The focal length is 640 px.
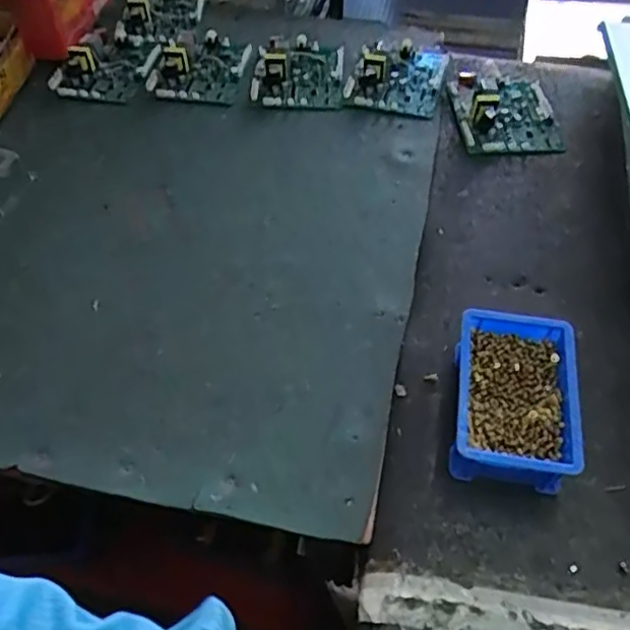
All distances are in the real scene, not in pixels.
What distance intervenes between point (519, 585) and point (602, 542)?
0.266ft

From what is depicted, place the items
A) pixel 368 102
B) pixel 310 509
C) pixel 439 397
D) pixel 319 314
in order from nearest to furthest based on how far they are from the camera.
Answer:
pixel 310 509, pixel 439 397, pixel 319 314, pixel 368 102

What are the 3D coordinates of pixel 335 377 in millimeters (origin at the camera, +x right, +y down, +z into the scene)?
(20, 60, 619)

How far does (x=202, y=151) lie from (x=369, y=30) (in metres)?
0.379

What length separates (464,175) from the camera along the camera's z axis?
800 mm

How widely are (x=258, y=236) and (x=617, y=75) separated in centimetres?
50.9

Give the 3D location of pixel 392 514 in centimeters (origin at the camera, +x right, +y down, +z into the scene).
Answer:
(6.5, 16.7, 53.5)

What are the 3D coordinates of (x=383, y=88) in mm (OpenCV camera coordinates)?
(96, -316, 895)

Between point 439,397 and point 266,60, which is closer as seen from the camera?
point 439,397

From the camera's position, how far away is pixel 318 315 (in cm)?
66.5

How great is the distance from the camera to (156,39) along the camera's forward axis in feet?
2.986

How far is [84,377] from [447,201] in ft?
1.487

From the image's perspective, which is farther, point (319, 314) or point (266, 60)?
point (266, 60)

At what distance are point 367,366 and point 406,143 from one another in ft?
1.145

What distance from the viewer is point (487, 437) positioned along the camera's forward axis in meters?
0.540

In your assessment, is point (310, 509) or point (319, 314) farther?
point (319, 314)

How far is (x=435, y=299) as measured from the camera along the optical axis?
2.217 ft

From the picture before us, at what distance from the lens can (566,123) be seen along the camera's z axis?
879 millimetres

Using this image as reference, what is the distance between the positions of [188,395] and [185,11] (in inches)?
26.91

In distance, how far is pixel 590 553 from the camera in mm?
516

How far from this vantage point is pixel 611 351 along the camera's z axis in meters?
0.644

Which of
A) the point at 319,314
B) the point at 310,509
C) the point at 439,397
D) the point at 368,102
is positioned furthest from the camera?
the point at 368,102

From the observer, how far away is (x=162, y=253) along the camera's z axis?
27.86 inches
